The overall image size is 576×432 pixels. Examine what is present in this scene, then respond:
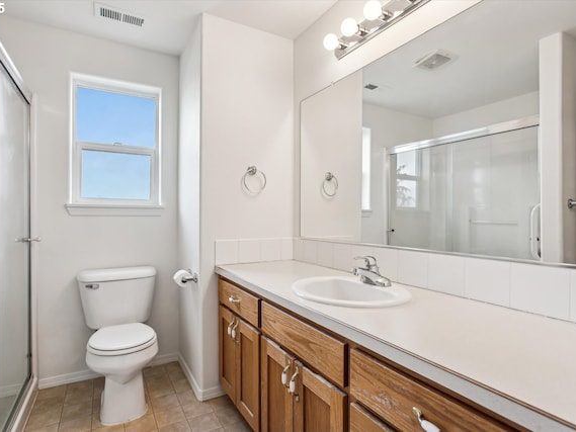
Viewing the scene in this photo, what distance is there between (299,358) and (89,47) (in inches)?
96.2

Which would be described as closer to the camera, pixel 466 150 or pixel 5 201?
pixel 466 150

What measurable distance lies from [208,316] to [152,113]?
63.9 inches

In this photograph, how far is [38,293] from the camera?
6.78 ft

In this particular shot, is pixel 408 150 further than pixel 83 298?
No

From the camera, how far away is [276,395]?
132 cm

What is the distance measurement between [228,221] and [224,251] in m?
0.19

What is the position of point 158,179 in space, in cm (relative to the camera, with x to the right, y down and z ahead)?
(-101, -28, 247)

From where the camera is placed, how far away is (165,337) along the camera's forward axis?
8.02 ft

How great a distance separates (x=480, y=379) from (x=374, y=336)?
26cm

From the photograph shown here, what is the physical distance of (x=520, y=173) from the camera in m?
1.10

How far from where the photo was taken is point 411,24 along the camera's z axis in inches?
57.0

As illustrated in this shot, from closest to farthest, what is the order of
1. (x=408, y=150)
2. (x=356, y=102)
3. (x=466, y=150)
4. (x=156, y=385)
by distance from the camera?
1. (x=466, y=150)
2. (x=408, y=150)
3. (x=356, y=102)
4. (x=156, y=385)

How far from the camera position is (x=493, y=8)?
116 centimetres

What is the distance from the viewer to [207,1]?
1.85 m

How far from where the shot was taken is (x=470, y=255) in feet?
3.98

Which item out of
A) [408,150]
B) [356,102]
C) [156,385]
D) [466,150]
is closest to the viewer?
[466,150]

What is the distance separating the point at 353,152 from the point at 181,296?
5.31ft

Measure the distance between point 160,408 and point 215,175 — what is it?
142 centimetres

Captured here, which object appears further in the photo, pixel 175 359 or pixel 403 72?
pixel 175 359

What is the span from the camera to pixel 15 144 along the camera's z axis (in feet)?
5.66

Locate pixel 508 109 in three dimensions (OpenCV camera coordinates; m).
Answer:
(0.76, -0.37, 1.13)

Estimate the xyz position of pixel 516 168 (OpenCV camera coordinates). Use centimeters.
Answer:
(78, -16, 111)
